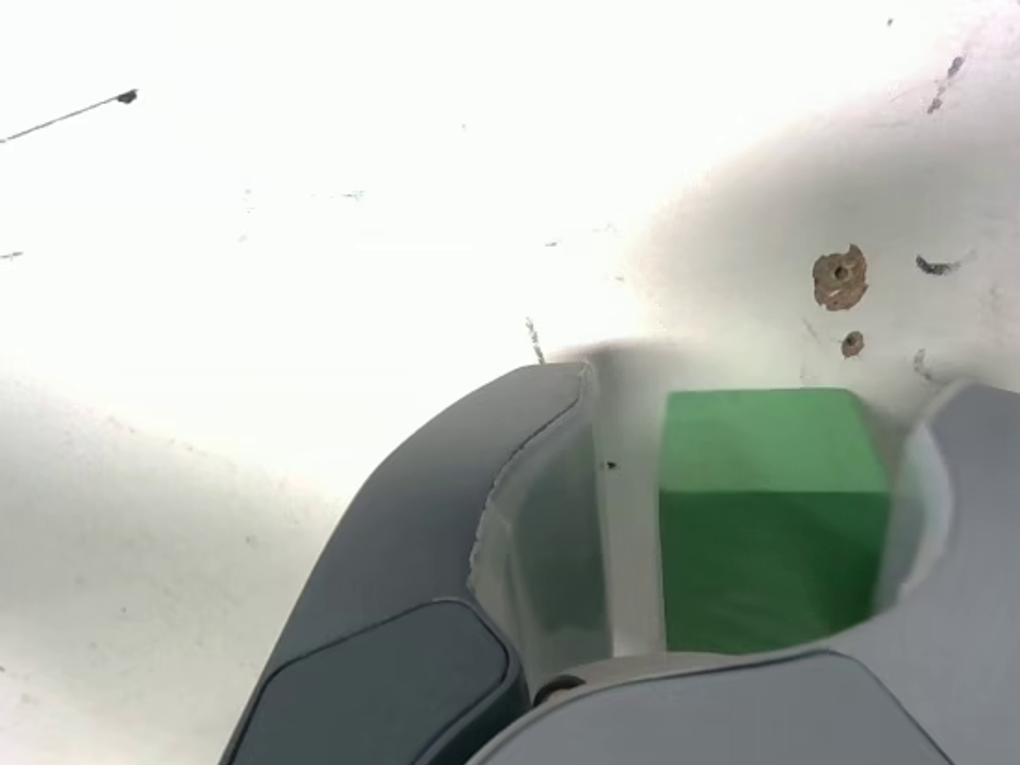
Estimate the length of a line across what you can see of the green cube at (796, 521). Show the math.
True size ≈ 3.8 cm
Edge pixels: (659, 521), (887, 521)
Apparent size = 887 - 659 = 228 px
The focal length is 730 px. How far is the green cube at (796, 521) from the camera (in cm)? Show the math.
Depth = focal length · true size / apparent size = 730 · 3.8 / 228 = 12.2 cm
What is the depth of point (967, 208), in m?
0.133
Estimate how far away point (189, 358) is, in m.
0.171
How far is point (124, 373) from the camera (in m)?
0.176
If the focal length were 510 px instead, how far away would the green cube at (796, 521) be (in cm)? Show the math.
Depth = focal length · true size / apparent size = 510 · 3.8 / 228 = 8.5 cm
